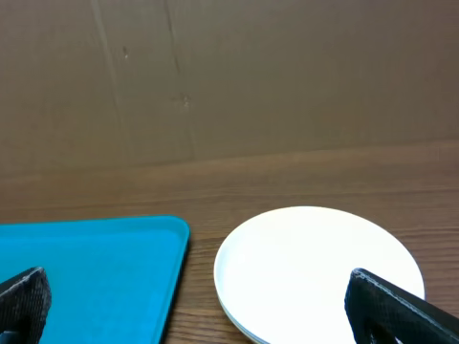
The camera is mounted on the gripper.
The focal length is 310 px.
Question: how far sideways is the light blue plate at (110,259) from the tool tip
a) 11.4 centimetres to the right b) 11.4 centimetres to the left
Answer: b

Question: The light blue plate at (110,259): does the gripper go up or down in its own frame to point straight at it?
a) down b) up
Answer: a

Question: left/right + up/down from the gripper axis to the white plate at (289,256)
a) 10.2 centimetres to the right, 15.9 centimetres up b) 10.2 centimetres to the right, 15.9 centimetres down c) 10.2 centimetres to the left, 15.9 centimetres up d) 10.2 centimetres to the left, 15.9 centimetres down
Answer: b

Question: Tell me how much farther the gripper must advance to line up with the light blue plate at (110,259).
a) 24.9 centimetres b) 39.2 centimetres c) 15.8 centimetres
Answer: a

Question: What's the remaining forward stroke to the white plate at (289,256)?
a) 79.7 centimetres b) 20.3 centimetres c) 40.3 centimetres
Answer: b

